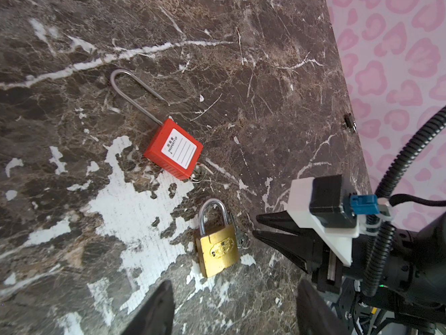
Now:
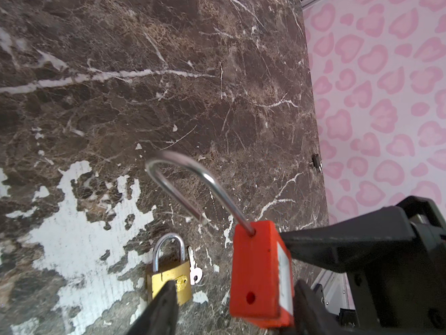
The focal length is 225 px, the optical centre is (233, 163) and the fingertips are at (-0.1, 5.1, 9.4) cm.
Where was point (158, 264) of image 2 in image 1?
[204, 229]
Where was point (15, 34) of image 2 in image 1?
[47, 24]
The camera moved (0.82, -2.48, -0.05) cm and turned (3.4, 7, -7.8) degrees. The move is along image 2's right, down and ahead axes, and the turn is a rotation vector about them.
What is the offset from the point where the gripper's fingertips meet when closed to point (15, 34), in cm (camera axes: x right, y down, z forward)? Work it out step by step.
Same point in image 1: (47, 24)
Lens distortion: small
Without the rotation = (47, 24) rotated by (-3.4, -7, 7.8) degrees = (27, 1)
Disparity in y = 1 − 34 = -33 px
Pixels from centre = 1 − 163 = -162 px
Depth = (focal length × move down − pixels from centre × move ahead) ÷ disparity = (225 × (-2.48) − (-162) × (-0.05)) ÷ (-33) = (-558 − 8.1) ÷ (-33) = -566.1 ÷ (-33) = 17.2 cm
Right of the camera ≈ -16.7 cm
Down from the camera ≈ -9.3 cm
From the fingertips = (right, down, depth) − fingertips = (-16.7, -9.3, 17.2) − (-0.1, 5.1, 9.4) = (-16.6, -14.4, 7.8) cm
Between the fingers? no
